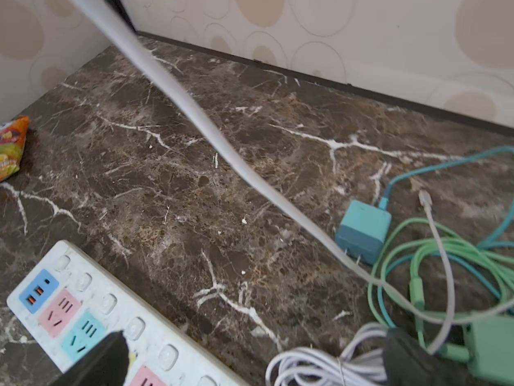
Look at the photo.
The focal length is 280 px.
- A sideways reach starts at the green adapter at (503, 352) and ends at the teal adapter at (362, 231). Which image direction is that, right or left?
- left
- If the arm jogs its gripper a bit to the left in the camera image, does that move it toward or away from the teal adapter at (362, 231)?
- away from
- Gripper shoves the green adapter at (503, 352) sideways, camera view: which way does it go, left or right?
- right
